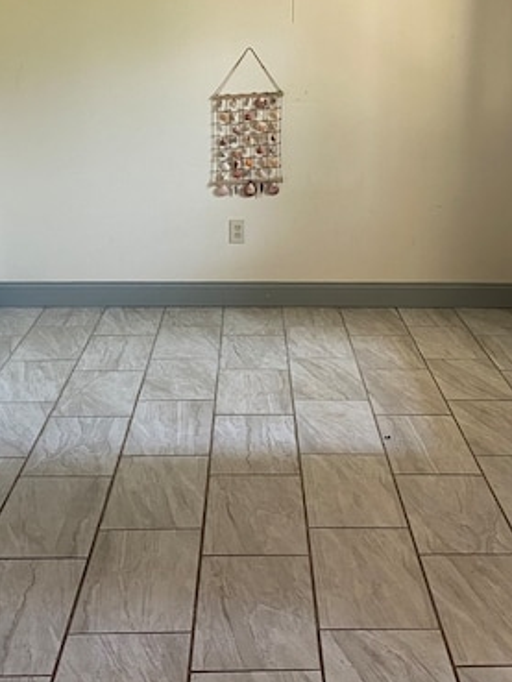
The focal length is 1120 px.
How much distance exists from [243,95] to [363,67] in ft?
2.11

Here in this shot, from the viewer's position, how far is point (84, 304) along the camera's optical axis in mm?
6023

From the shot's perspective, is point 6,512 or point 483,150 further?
point 483,150

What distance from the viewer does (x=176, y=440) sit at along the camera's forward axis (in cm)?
410

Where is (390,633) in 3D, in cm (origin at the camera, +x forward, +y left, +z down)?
(283, -34, 72)

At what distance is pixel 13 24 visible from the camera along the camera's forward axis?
18.6 ft

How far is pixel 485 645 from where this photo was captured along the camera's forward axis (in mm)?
2762

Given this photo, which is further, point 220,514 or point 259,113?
point 259,113

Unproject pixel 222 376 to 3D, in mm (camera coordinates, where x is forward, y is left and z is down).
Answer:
(4850, 139, 145)

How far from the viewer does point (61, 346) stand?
5309 millimetres

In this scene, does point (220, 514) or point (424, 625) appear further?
point (220, 514)

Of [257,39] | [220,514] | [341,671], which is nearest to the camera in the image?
[341,671]

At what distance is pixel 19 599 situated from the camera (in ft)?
9.87

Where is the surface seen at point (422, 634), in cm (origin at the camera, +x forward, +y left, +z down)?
(281, -41, 72)

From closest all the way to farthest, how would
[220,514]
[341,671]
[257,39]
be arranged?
1. [341,671]
2. [220,514]
3. [257,39]

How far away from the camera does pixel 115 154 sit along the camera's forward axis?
5832mm

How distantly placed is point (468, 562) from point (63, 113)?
3.53 metres

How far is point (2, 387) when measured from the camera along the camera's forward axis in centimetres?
473

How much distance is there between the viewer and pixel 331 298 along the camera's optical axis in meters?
6.01

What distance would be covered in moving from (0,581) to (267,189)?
10.5 feet

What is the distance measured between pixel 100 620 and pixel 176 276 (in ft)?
10.7

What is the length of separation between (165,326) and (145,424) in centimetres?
143

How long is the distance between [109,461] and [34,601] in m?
0.96
